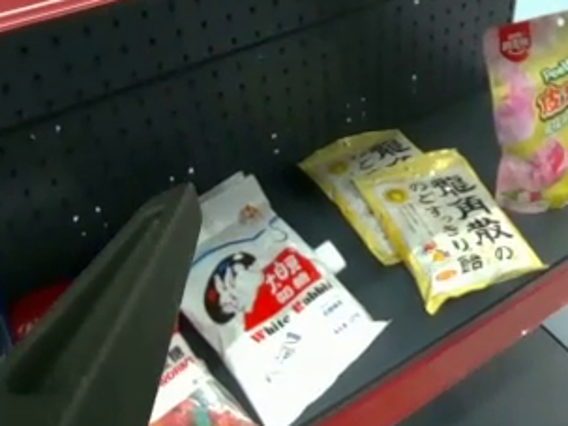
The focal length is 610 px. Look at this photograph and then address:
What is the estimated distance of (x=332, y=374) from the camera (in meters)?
0.518

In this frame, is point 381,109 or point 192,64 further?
point 381,109

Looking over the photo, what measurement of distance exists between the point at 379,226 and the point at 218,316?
0.192m

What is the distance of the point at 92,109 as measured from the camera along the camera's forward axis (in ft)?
1.944

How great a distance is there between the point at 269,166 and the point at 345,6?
194 millimetres

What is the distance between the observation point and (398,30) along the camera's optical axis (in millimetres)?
694

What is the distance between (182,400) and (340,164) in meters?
0.317

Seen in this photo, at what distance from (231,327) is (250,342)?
21 mm

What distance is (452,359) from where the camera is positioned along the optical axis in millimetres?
541

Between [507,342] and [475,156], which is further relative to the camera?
[475,156]

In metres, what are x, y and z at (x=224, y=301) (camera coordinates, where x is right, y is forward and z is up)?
(-0.049, 0.540, -0.077)

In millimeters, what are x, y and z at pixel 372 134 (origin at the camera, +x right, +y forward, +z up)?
(108, 738, 94)

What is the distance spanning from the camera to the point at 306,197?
2.254 ft

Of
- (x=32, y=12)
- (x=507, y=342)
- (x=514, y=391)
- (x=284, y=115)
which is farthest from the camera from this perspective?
(x=514, y=391)

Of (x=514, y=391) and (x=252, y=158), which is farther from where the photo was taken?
(x=514, y=391)

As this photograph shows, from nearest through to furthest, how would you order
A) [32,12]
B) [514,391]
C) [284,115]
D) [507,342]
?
[32,12] → [507,342] → [284,115] → [514,391]

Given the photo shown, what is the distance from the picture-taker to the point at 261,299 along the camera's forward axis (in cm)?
54.3

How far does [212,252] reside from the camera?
1.902 ft

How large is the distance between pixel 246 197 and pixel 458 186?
0.223m

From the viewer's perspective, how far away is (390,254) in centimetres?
60.2

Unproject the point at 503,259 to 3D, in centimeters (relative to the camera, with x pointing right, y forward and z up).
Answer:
(21.3, 56.8, -4.6)

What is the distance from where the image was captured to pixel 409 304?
1.847 ft

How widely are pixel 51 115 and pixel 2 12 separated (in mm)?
387
